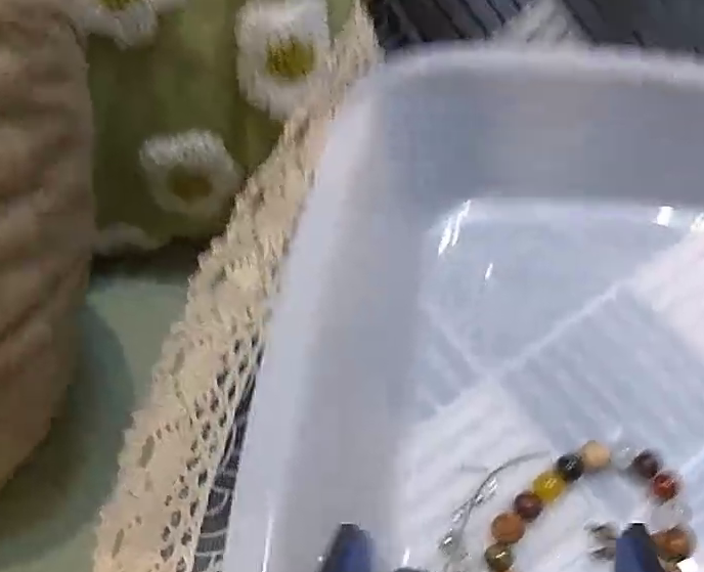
**Find the depth of the spot at pixel (235,444).
[A] 23.0 centimeters
[B] 11.7 centimeters**
A

**what depth is the spot at pixel (54,1) at
[A] 12.7 centimeters
[B] 6.0 centimeters**
A

**What is the Euclidean distance between the spot at pixel (54,1) and the spot at pixel (348,236)?
[A] 8.5 centimeters
[B] 11.9 centimeters**
B

**how far is the spot at pixel (338,138) from the spot at pixel (257,119) in real life
[A] 6.3 centimeters
[B] 3.1 centimeters**
B

**How far into the scene is the spot at pixel (348,236), counting from the camera?
[A] 14.4 centimeters
[B] 20.6 centimeters**
B

**What depth would a depth sensor at the camera report for the spot at pixel (173,50)?
[A] 13.6 centimeters
[B] 32.8 centimeters
[C] 21.2 centimeters
[D] 8.8 centimeters**
C

**How far off is the spot at pixel (257,264) from whoever took this picture?
[A] 46.4 centimeters
[B] 32.1 centimeters
[C] 22.2 centimeters
[D] 15.3 centimeters**
C

